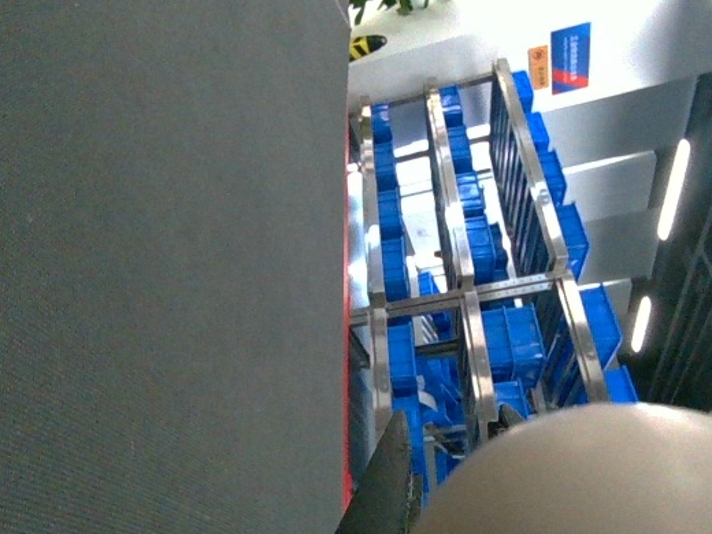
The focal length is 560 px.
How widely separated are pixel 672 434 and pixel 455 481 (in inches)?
1.25

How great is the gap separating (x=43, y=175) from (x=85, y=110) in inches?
2.31

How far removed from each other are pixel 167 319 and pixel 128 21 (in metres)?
0.20

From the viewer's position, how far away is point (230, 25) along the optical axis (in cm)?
57.4

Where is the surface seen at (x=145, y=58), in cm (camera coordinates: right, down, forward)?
(-14.4, -14.3, 39.2)

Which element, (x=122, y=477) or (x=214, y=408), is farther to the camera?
(x=214, y=408)

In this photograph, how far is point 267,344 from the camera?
0.49m

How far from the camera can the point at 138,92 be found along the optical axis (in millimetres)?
375

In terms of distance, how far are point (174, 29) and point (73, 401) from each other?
12.16 inches

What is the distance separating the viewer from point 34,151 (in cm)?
27.6

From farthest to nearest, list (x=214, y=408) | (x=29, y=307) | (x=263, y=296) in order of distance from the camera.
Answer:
(x=263, y=296), (x=214, y=408), (x=29, y=307)

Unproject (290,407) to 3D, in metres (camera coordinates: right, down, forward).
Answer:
(-0.060, 0.130, 0.506)

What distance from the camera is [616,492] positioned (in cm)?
6.7

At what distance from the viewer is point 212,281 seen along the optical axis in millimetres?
416

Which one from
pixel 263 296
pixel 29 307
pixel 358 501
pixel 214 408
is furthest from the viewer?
pixel 263 296

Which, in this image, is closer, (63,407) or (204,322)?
(63,407)

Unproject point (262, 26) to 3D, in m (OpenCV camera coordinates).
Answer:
(-0.111, -0.287, 0.680)

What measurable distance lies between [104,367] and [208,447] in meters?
0.10

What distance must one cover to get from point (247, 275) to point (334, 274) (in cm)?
27.3

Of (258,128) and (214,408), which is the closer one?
(214,408)

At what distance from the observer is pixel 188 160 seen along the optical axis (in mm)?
419

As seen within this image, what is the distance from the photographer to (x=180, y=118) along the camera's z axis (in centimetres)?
42.2

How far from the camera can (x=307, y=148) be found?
2.444ft
